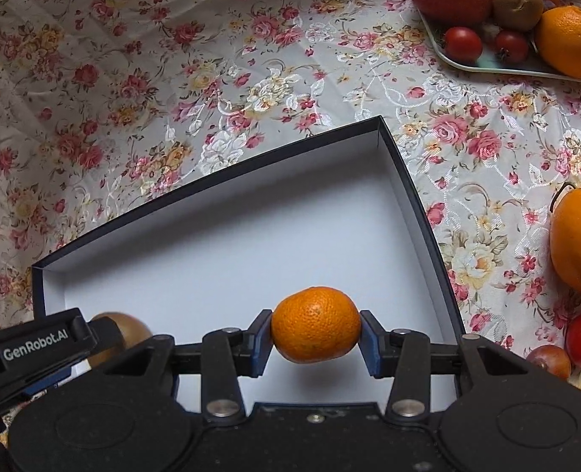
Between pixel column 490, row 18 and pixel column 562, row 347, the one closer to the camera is pixel column 562, row 347.
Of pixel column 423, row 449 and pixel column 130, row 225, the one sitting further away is pixel column 130, row 225.
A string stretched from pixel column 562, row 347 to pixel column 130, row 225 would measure 32 centimetres.
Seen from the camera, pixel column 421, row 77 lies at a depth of 22 centimetres.
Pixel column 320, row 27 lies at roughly 26 centimetres from the camera.
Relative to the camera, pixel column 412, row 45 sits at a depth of 23 centimetres.
